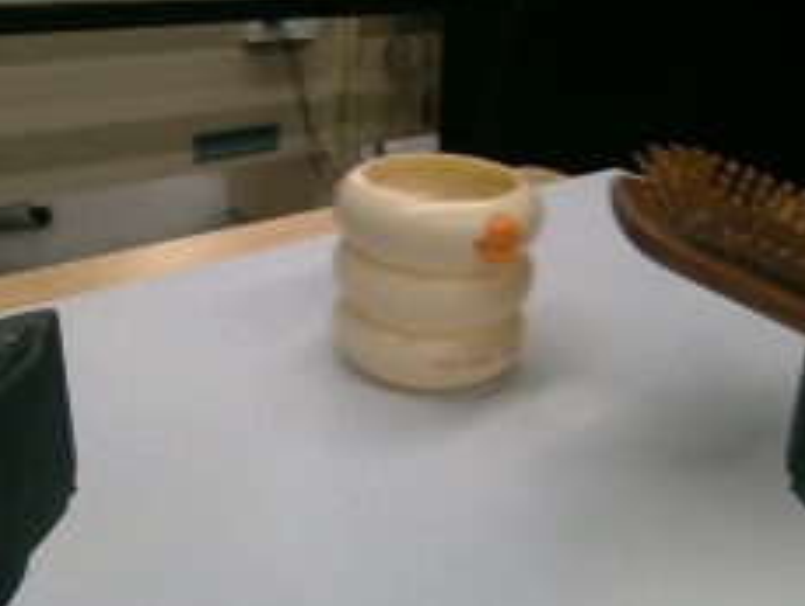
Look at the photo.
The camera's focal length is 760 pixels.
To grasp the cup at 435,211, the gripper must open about 9.5 centimeters.
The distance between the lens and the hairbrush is 30.0 centimeters.
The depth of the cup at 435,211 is 33.8 centimeters.
